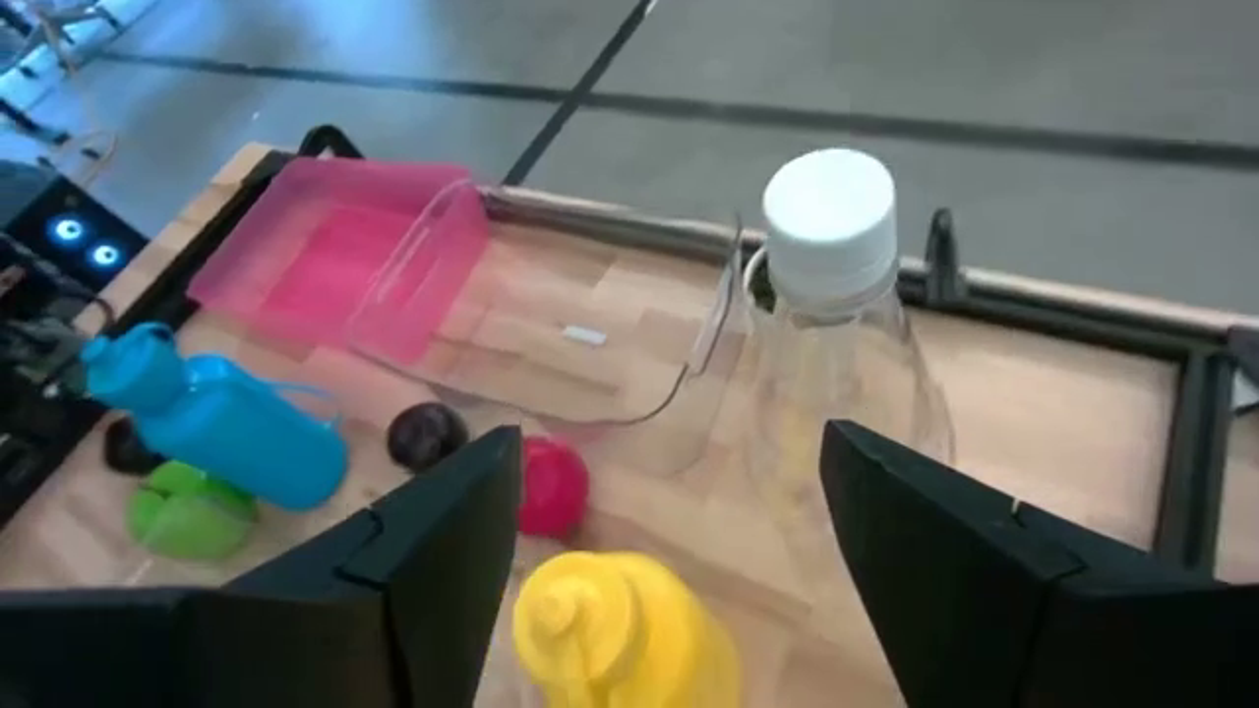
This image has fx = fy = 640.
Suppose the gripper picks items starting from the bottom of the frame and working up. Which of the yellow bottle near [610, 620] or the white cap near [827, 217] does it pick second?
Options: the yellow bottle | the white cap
the white cap
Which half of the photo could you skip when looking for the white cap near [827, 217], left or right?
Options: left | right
left
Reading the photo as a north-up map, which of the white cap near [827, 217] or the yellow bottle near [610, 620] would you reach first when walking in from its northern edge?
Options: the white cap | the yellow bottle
the white cap
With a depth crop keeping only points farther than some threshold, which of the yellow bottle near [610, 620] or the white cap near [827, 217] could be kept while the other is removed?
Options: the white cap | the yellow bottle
the yellow bottle
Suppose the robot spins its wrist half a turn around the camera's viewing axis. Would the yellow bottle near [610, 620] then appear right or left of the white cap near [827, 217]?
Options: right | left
right
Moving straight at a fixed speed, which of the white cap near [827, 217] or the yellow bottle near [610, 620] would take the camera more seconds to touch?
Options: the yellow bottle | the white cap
the yellow bottle
